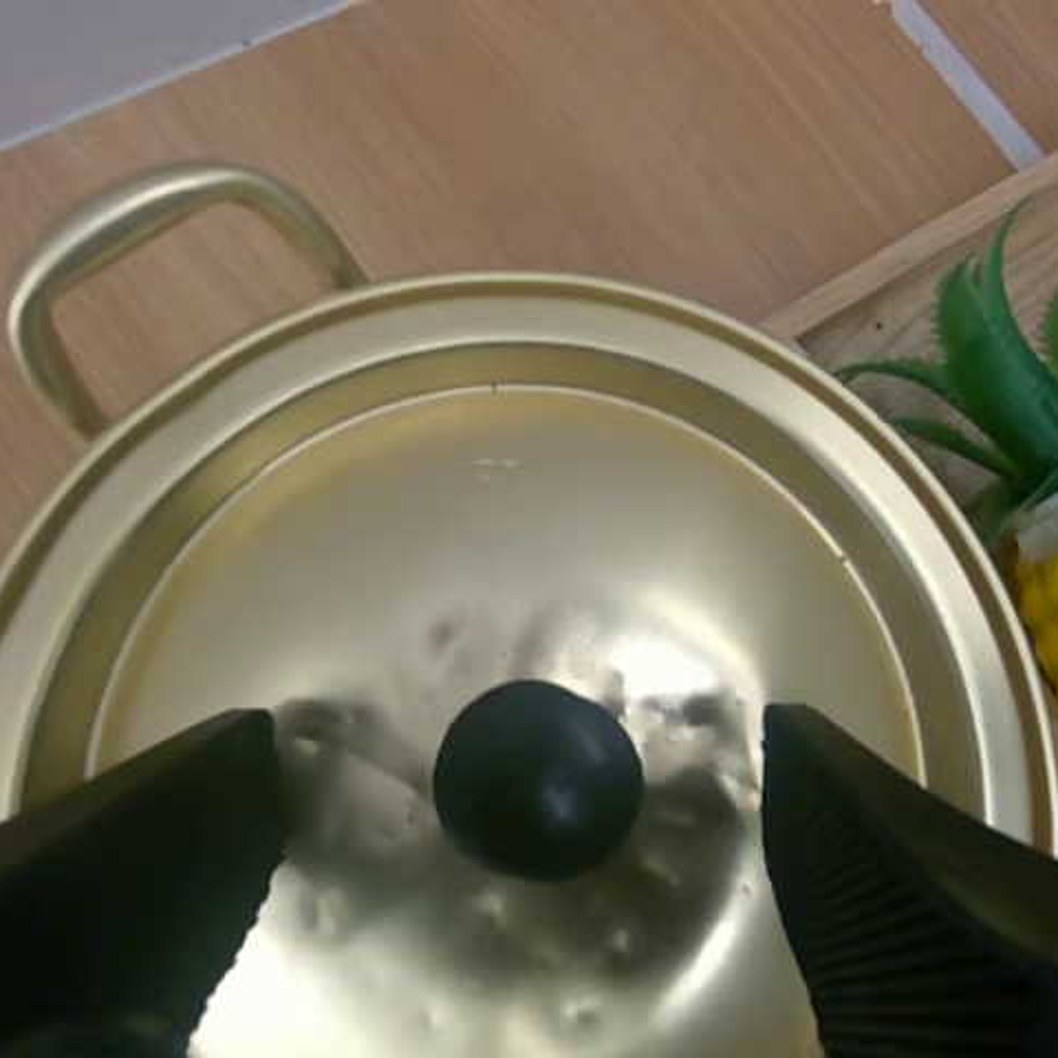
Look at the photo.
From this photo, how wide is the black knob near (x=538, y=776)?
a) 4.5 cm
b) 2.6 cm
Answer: b)
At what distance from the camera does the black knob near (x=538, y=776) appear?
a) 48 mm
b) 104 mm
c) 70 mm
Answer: b)
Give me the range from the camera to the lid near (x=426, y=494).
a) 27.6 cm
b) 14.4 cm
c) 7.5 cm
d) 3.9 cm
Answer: b)
